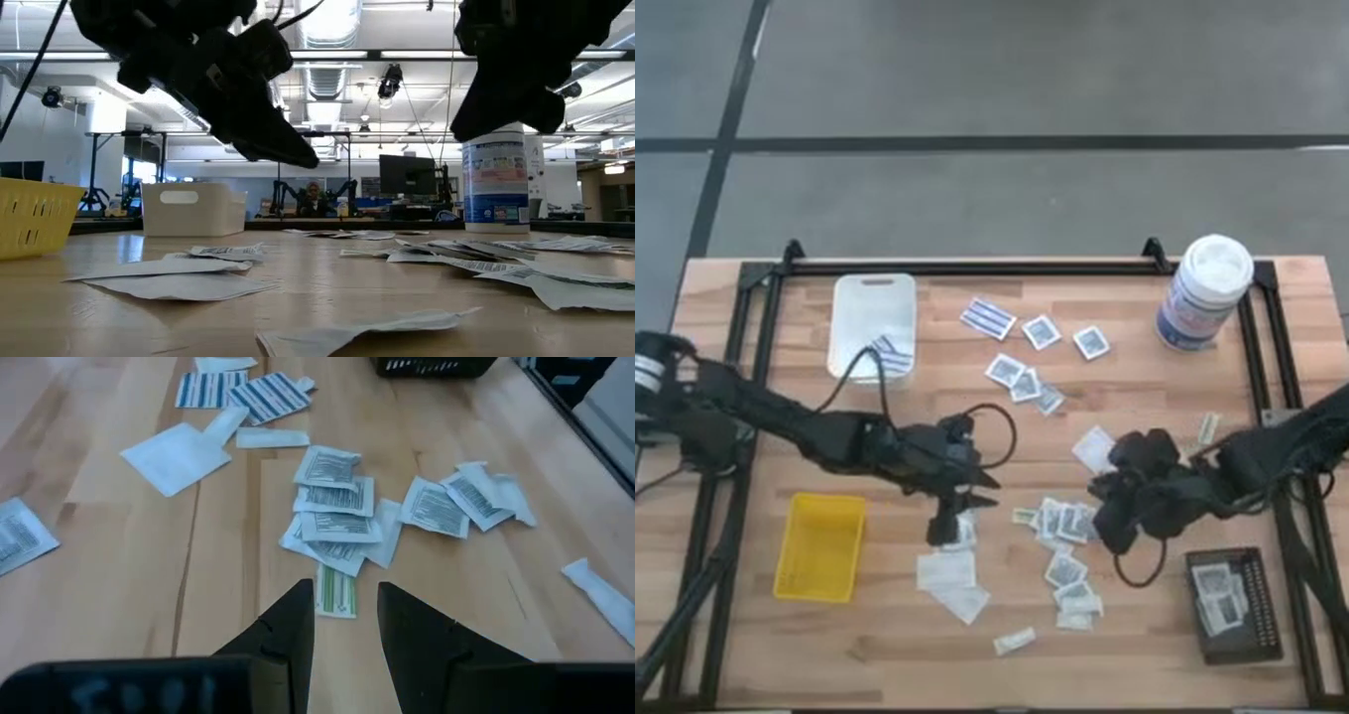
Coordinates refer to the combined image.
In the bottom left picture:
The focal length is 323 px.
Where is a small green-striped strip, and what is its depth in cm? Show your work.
Location: (335, 593)
Edges: (335, 570), (335, 617)
Size in pixels = 617 - 570 = 47 px
Actual size ~ 3.0 cm
Distance from the camera = focal length * actual size / size in pixels = 323 * 3.0 / 47 = 20.6 cm
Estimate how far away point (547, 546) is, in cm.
23.5
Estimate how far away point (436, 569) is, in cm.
21.4
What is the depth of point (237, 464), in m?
0.251
